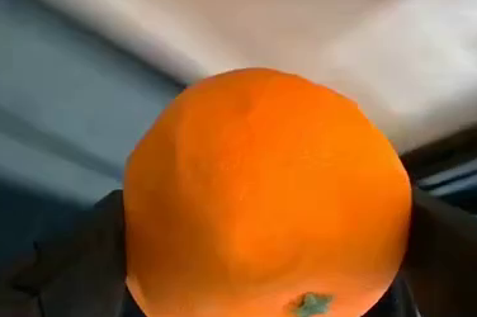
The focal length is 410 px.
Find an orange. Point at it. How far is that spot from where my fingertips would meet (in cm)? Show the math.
Where the fingertips would meet: at (263, 203), depth ≈ 10.9 cm
Orange: at (268, 211), depth ≈ 7.7 cm
Ahead = object depth − fingertip depth = 7.7 − 10.9 = -3.2 cm
Right of the fingertips ≈ -0.2 cm
Down from the fingertips ≈ -0.4 cm
Total distance = √(ahead² + right² + down²) = √((-3.2)² + (-0.2)² + (-0.4)²) = 3.2 cm
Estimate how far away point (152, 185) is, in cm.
8.4
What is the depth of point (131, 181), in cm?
8.9
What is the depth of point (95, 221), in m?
0.083
